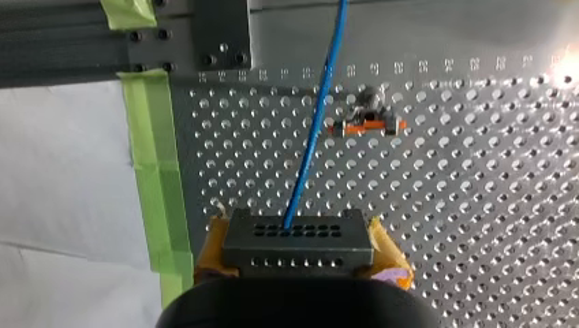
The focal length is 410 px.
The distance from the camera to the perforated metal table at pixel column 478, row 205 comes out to 15 inches.
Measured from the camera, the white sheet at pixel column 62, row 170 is 18 inches away.
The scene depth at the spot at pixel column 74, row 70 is 17 inches.
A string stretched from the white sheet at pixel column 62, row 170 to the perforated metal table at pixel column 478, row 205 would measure 17 inches.
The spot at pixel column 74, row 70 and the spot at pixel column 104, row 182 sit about 5 inches from each other.
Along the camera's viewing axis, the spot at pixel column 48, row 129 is 17 inches out.
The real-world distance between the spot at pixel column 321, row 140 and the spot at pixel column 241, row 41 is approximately 4 inches.
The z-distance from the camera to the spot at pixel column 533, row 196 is 14 inches.
